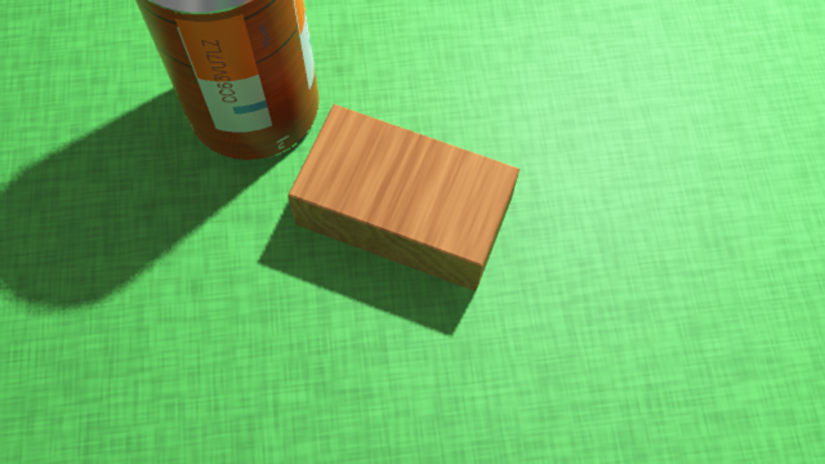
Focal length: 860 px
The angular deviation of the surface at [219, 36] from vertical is 0°.
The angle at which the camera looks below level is 67°.
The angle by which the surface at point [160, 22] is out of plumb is 0°.
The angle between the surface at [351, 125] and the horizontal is 0°.
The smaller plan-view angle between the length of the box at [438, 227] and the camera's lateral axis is 21°.
